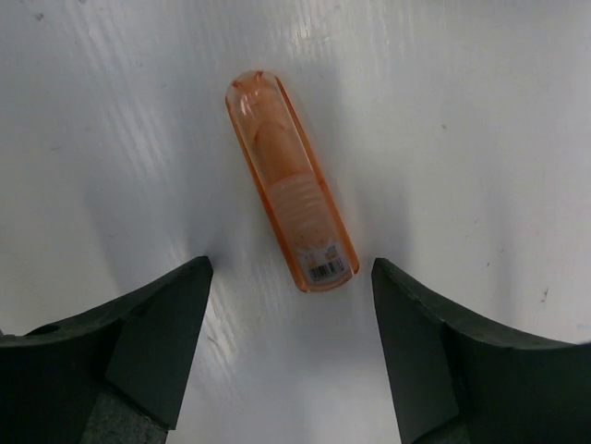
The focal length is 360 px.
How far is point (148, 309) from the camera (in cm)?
9.2
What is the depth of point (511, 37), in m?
0.126
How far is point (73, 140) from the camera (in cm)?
13.1
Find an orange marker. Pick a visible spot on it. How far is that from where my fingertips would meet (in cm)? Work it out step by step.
Where the fingertips would meet: pixel (289, 266), depth ≈ 14.9 cm
Orange marker: pixel (312, 238), depth ≈ 13.4 cm
Forward = object depth − fingertip depth = 13.4 − 14.9 = -1.5 cm
Right of the fingertips ≈ 0.9 cm
Down from the fingertips ≈ -1.2 cm
Straight-line distance = √(forward² + right² + down²) = √((-1.5)² + 0.9² + (-1.2)²) = 2.1 cm
